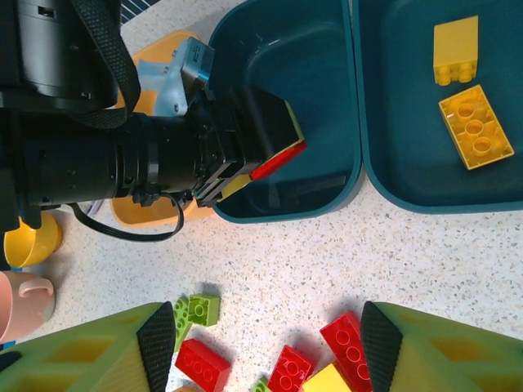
TCP correction for the red lego at pixel column 202, row 365: 71 millimeters left; 258 millimeters down
the yellow brick at pixel column 480, row 139 depth along approach from the gripper tips: 181 millimeters
the yellow block at pixel column 454, row 37 in-plane end effector correction: 159 millimeters right; 77 millimeters up
the yellow brick at pixel column 480, row 139 lateral side relative to the gripper: right
